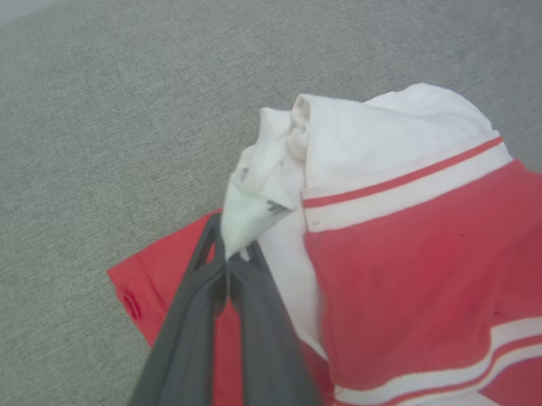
The estimated depth of the spot at pixel (392, 16) from the camera is 26 cm.
The Euclidean distance from the spot at pixel (332, 43) to the spot at pixel (392, 16) measures 6 cm.
Of the spot at pixel (48, 30) and the spot at pixel (227, 133), the one sitting further away is the spot at pixel (48, 30).
Between the spot at pixel (332, 43) and the spot at pixel (293, 271), the one that comes first in depth is the spot at pixel (293, 271).
From where the picture was taken, the spot at pixel (452, 121) is about 15 cm away.
The vector from the spot at pixel (48, 30) to the spot at pixel (227, 133) has a length of 19 cm.
The 3D distance between the spot at pixel (25, 211) and the spot at pixel (452, 121) comes to 24 cm.
